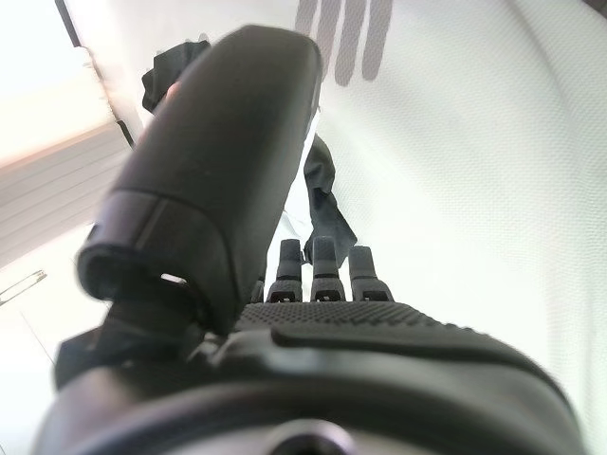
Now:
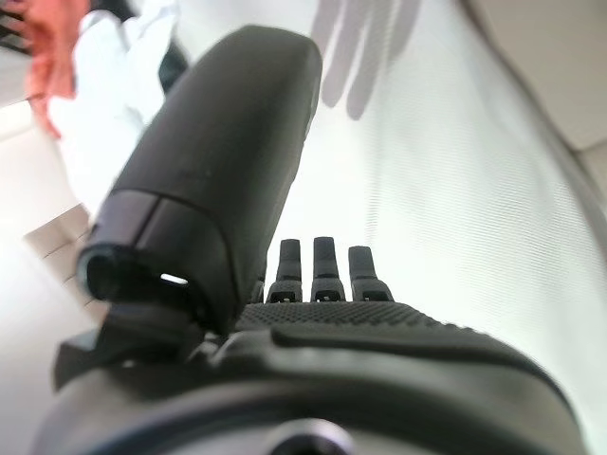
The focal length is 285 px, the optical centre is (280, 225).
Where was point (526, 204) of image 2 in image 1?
out of view
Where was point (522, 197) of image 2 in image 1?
out of view
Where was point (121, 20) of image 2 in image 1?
hidden
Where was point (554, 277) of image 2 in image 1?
out of view
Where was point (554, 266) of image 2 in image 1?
out of view
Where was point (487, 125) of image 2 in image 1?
out of view
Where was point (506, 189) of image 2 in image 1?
out of view
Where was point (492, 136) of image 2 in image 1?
out of view
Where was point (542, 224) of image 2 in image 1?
out of view
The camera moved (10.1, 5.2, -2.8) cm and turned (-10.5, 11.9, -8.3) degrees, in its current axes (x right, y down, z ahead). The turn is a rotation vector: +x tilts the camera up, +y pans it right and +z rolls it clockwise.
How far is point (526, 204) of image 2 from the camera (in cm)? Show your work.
In image 1: out of view, so can't triangulate
Estimated depth ≈ 29.0 cm
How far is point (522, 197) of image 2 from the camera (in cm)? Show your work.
In image 1: out of view, so can't triangulate
Estimated depth ≈ 29.0 cm
